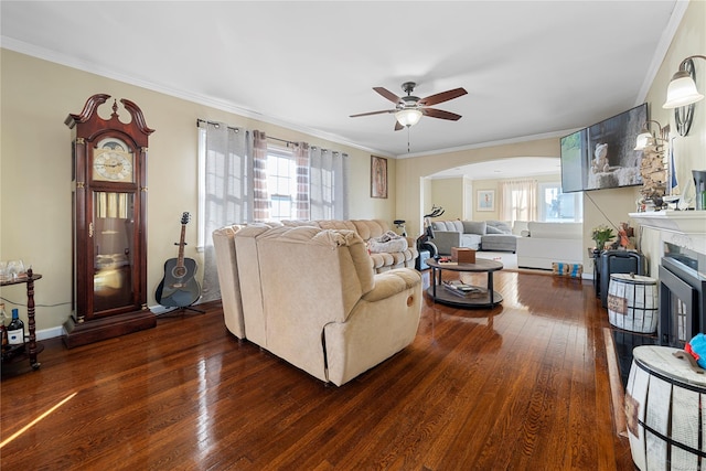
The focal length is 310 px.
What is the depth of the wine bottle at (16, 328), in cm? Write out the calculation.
Endpoints: (15, 307), (15, 345)
Physical size: about 27.6 cm
Size in the image = 345 - 307 = 38 px
Distance = focal length * physical size / size in the image = 310 * 27.6 / 38 = 225.2 cm
